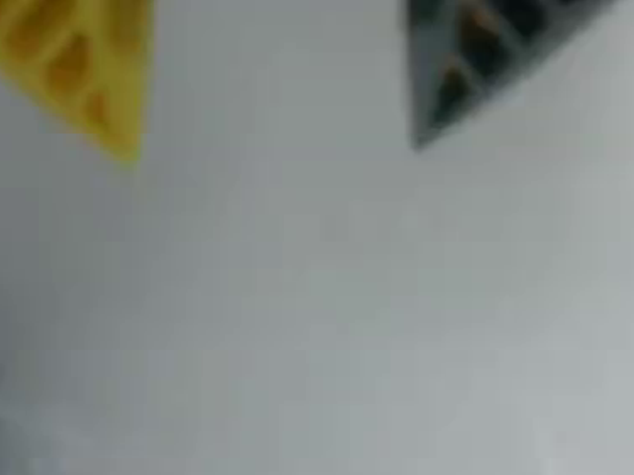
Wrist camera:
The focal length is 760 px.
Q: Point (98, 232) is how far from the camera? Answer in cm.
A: 19.0 centimetres
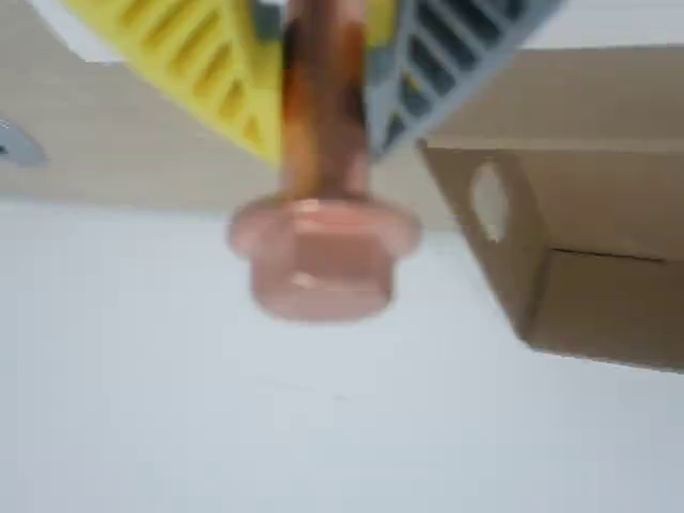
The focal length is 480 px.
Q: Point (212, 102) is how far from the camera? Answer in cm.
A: 11.3 centimetres
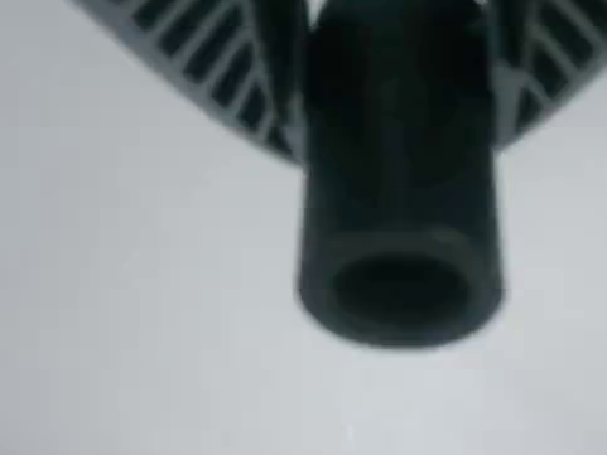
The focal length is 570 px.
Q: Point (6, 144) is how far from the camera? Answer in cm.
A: 23.5 centimetres
